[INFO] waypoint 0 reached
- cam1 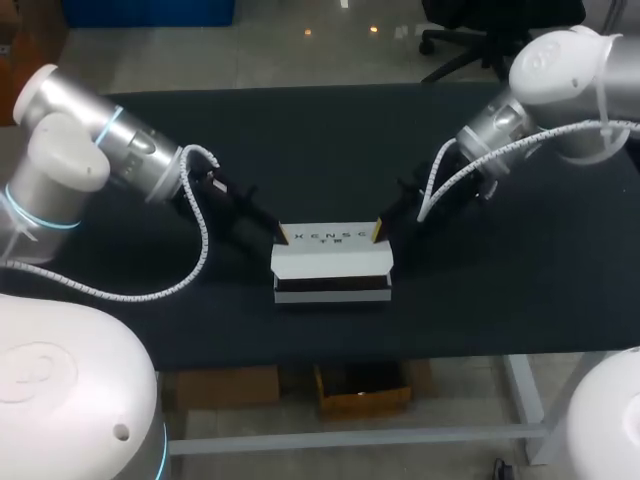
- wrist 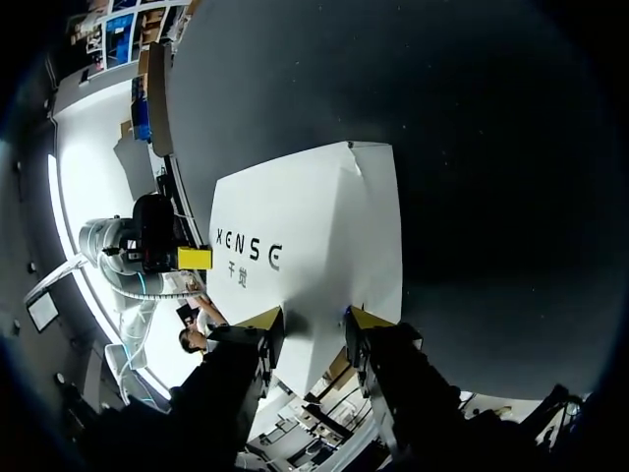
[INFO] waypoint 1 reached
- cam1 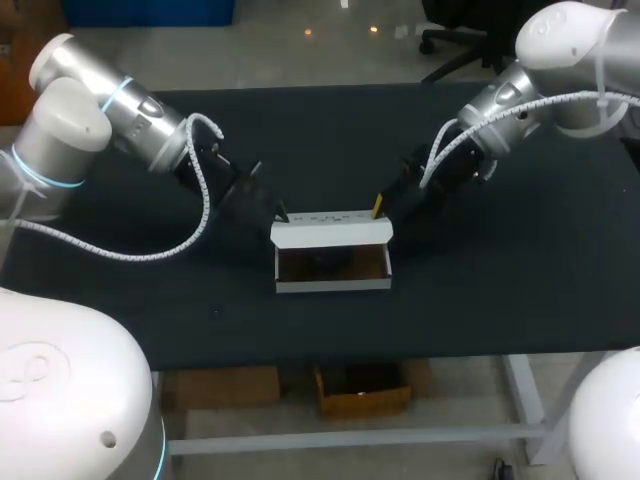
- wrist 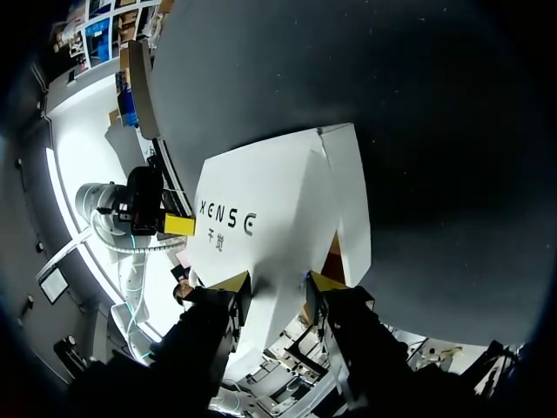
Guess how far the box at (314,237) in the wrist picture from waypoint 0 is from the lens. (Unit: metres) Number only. 0.098
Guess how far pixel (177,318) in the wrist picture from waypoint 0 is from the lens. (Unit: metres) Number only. 2.710
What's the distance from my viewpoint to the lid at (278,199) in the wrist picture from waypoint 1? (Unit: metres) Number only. 0.105
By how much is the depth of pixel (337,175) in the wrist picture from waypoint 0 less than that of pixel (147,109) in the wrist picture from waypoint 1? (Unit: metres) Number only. 1.120
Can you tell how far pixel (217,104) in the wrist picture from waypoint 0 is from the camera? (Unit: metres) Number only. 0.233
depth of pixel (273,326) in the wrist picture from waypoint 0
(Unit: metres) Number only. 0.088
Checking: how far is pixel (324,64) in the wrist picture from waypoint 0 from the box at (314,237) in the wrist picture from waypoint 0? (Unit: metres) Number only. 0.125
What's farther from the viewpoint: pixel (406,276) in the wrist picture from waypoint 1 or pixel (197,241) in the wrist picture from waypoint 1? pixel (197,241) in the wrist picture from waypoint 1
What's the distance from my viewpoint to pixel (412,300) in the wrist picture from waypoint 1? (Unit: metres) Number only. 0.139
